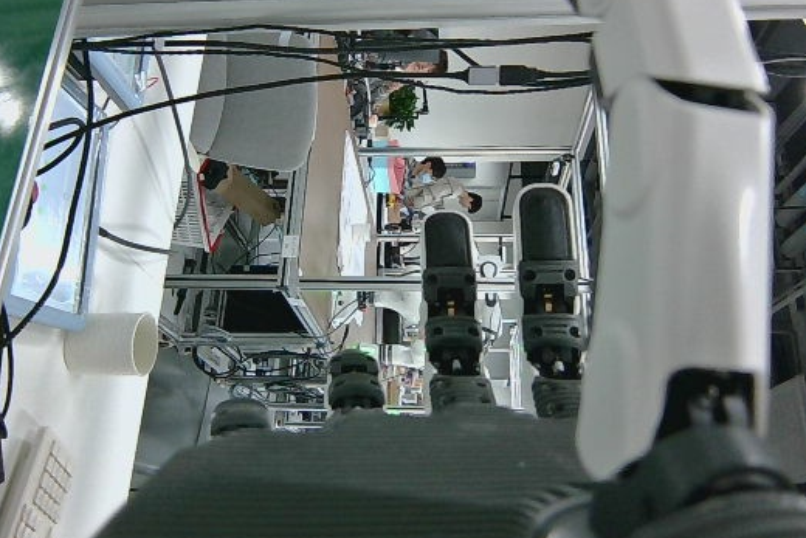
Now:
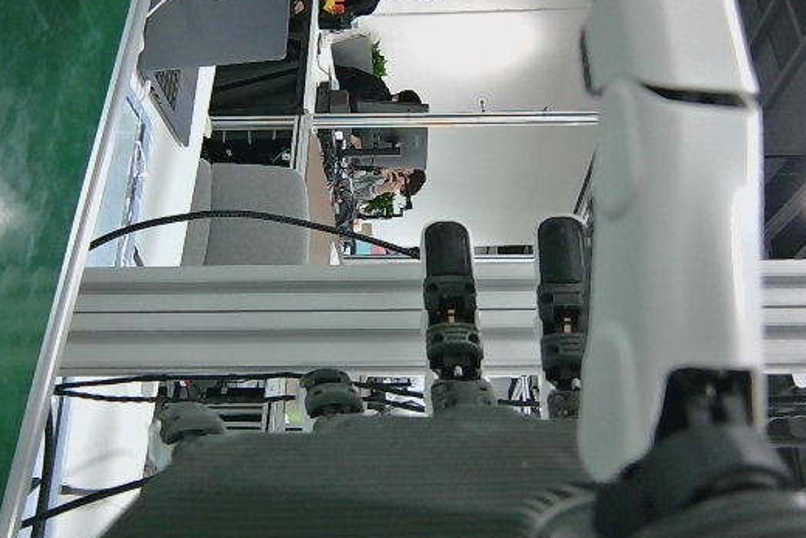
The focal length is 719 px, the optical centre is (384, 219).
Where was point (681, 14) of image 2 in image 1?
moved
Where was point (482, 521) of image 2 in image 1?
on the gripper
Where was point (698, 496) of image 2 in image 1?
on the gripper
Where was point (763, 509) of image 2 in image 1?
on the gripper
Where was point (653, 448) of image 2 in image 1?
on the gripper
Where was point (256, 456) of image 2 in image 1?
on the gripper
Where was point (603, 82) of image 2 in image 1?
on the gripper
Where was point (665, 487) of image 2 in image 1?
on the gripper
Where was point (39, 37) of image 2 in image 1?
out of view
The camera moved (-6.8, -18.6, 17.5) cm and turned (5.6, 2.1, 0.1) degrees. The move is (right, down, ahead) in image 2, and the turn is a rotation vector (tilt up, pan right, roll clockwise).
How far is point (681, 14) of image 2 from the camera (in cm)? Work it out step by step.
In image 1: it moved, so can't triangulate
Depth by eye ≈ 8.8 cm
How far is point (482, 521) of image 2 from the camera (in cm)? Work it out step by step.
In image 1: it moves with the camera, so can't triangulate
Depth by eye ≈ 8.6 cm
